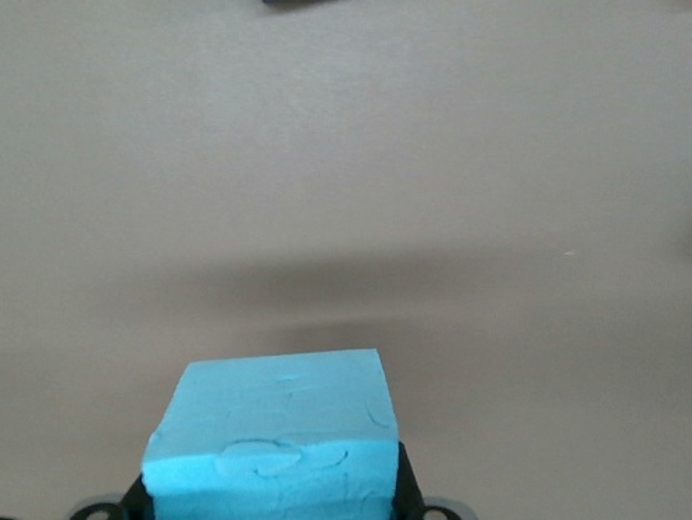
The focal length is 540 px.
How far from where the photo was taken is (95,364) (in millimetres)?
322

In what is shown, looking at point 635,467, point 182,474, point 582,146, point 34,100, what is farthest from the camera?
point 635,467

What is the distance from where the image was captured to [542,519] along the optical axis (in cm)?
36.1

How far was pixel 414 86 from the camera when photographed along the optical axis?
307 mm

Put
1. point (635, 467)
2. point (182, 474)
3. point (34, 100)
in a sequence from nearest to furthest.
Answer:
point (182, 474)
point (34, 100)
point (635, 467)

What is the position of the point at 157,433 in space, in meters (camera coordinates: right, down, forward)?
(-0.046, 0.043, 0.129)

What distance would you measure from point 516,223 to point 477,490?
0.574ft

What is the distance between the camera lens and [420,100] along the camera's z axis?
30.9cm

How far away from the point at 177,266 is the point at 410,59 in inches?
7.08

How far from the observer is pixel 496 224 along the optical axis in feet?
1.064

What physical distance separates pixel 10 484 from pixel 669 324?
430 millimetres

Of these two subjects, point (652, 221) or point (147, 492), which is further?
point (652, 221)

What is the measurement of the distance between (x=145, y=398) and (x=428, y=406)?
0.178 meters

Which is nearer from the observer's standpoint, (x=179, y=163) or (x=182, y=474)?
(x=182, y=474)

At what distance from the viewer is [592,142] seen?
320 mm

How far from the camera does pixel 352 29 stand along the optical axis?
0.300 m

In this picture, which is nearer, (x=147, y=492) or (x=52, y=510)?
(x=147, y=492)

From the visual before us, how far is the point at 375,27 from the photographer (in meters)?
0.300

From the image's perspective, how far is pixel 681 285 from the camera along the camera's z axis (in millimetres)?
339

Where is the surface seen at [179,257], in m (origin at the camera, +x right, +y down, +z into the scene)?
(-0.099, -0.001, 0.315)

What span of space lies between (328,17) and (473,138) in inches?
4.18

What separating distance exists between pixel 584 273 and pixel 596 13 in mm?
148

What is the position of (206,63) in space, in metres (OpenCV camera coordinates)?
(-0.078, -0.110, 0.297)
